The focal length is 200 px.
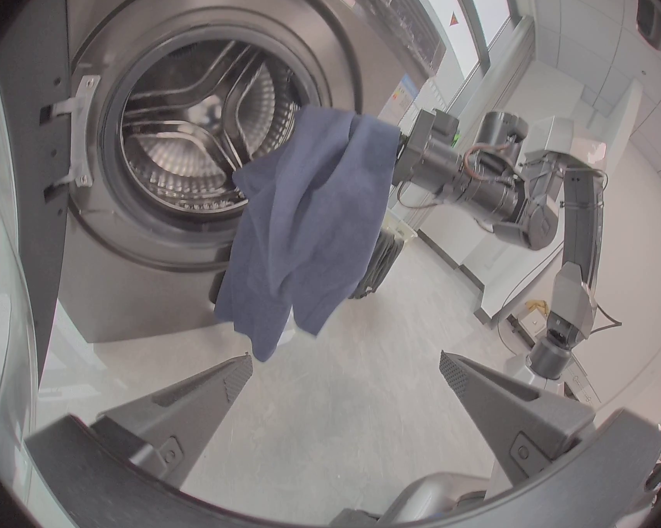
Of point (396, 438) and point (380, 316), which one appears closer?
point (396, 438)

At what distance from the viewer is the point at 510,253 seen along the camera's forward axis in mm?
1835

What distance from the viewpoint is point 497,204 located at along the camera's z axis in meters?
0.168

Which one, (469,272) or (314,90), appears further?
(469,272)

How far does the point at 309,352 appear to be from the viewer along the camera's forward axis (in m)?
0.602

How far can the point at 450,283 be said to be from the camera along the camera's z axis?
5.799ft

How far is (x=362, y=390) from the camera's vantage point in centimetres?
57.5

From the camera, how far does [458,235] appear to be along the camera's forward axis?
6.829ft

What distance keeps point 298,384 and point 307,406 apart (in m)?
0.063

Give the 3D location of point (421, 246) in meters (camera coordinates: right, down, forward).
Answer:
(1.061, -0.202, 2.201)

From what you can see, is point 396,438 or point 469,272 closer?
point 396,438

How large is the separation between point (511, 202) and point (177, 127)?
0.650m

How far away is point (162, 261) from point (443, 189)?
0.424 metres

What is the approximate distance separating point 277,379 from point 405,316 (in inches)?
28.98

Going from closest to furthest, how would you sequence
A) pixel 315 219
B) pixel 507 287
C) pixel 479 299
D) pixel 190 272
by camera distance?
pixel 315 219 → pixel 190 272 → pixel 507 287 → pixel 479 299

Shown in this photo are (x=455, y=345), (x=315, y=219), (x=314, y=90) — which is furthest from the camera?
(x=455, y=345)

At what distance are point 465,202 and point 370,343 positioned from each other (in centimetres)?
67.8

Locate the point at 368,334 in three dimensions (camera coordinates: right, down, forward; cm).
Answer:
(15.0, 28.6, 77.9)

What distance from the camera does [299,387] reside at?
19.75 inches

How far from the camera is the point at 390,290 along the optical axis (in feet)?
3.685

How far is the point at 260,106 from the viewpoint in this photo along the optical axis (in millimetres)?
426

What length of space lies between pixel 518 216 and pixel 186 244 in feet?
1.535

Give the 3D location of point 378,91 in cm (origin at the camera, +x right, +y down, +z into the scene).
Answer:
(7.7, -29.0, 26.3)
